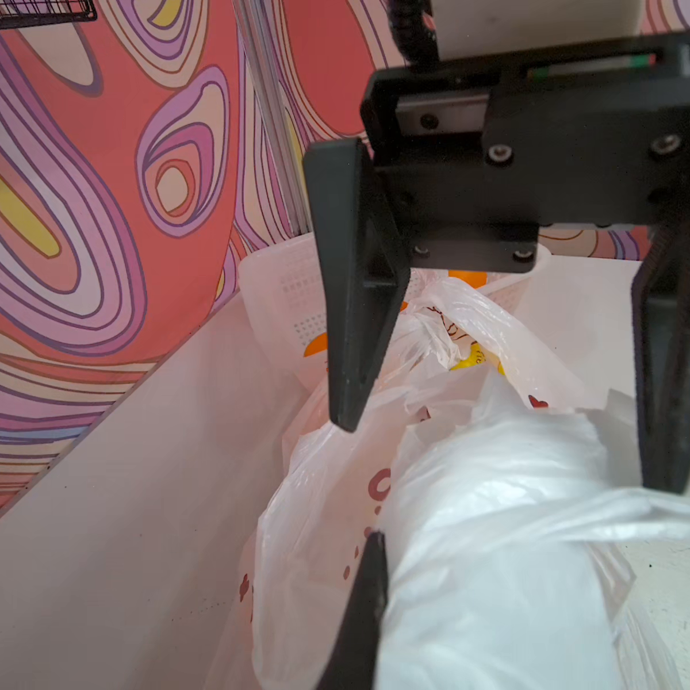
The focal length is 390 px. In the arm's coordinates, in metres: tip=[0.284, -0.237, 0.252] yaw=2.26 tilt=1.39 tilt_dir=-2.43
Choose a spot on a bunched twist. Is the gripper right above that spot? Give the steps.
Bunched twist: pixel (432, 340)
Where the gripper would land: below the image
Error right in the image ≈ 0.027 m
Error up in the image ≈ 0.194 m
Image right, in the arm's axes = (cos(yaw), sin(yaw)) = (cos(2.26), sin(2.26)) = (-0.636, 0.772)
Image up, in the arm's axes = (-sin(yaw), cos(yaw)) = (-0.772, -0.636)
Move = error right × image right + error up × image up = 0.027 × (-0.636, 0.772) + 0.194 × (-0.772, -0.636) = (-0.167, -0.103) m
Target = tip + move = (0.284, -0.237) + (-0.167, -0.103) = (0.117, -0.340) m
Length of the move = √((-0.167)² + (-0.103)²) = 0.196 m
Lined up (within 0.02 m)? 0.196 ≥ 0.02, so no
